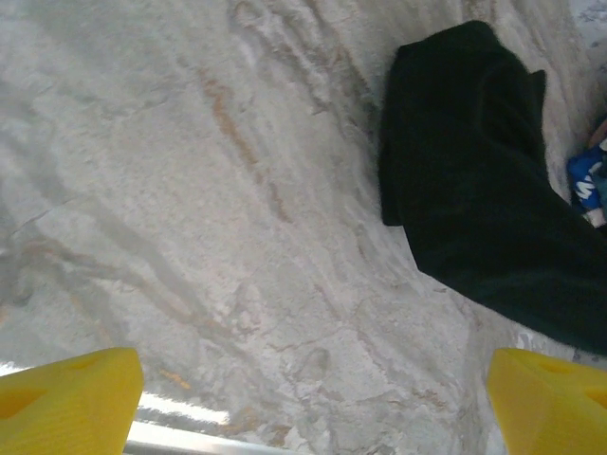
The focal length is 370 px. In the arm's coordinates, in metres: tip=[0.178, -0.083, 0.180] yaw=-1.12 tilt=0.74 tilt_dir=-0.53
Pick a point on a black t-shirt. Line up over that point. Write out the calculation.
Black t-shirt: at (484, 171)
Spot straight below the gripper: (146, 271)
Offset right in the image ≈ 0.201 m
Offset up in the image ≈ 0.065 m
Image right, in the arm's axes = (cos(yaw), sin(yaw)) = (cos(-1.12), sin(-1.12)) = (0.436, -0.900)
Image up, in the arm's axes = (-sin(yaw), cos(yaw)) = (0.900, 0.436)
Move = offset right × image right + offset up × image up = 0.201 × (0.436, -0.900) + 0.065 × (0.900, 0.436) = (0.146, -0.153) m
Target = tip + move = (0.178, -0.083) + (0.146, -0.153) = (0.324, -0.236) m
Length of the move = √(0.146² + (-0.153)²) = 0.211 m
Lined up to begin with (within 0.02 m)? 0.211 ≥ 0.02, so no
